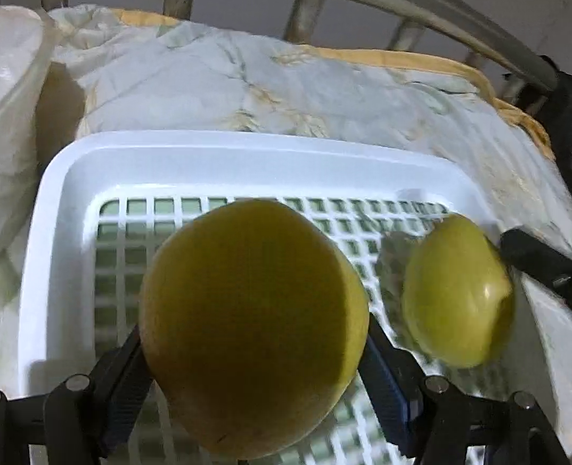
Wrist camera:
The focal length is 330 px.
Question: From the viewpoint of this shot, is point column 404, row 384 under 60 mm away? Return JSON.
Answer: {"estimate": false}

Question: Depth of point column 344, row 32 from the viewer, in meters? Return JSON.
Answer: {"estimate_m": 0.341}

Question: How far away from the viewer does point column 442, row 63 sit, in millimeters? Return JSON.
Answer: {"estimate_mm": 365}

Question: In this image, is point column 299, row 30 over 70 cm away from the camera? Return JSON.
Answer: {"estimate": false}

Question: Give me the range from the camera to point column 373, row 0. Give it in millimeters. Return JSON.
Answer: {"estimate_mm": 291}

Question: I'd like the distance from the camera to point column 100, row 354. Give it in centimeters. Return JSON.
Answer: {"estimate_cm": 12.4}

